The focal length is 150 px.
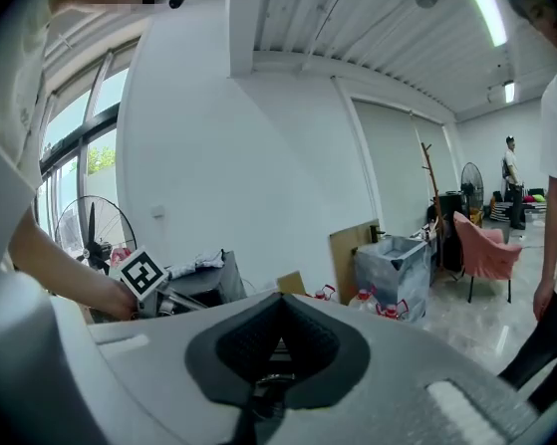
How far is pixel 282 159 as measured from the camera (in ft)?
3.827

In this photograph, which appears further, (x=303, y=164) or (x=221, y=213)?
(x=303, y=164)

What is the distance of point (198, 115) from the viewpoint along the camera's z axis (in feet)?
3.307

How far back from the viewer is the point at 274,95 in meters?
1.129

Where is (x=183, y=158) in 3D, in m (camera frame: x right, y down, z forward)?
(-0.729, -0.490, 1.008)

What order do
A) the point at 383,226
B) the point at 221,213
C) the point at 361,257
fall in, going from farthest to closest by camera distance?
the point at 383,226 > the point at 361,257 > the point at 221,213

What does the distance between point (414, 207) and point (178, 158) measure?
290.0 centimetres

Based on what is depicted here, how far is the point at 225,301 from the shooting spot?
0.420 meters

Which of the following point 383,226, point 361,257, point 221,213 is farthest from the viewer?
point 383,226

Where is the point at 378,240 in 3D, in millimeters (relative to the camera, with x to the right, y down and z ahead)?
(952, 172, 1278)

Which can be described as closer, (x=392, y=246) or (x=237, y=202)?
(x=237, y=202)

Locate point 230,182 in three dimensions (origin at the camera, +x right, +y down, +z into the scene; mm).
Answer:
(-360, -299, 1091)

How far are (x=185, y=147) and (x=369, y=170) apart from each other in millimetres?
1663

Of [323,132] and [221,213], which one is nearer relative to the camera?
[221,213]

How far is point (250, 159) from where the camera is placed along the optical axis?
1.114m

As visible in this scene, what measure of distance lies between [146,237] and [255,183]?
37.84 inches

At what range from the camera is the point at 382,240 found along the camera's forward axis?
1270mm

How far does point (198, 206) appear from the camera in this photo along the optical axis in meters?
1.050

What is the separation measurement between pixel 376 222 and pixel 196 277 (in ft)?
5.058

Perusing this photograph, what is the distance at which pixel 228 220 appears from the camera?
1.098 meters

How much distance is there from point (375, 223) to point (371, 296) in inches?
29.18

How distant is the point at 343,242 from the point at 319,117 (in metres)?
1.182

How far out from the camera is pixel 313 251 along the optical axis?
4.090ft
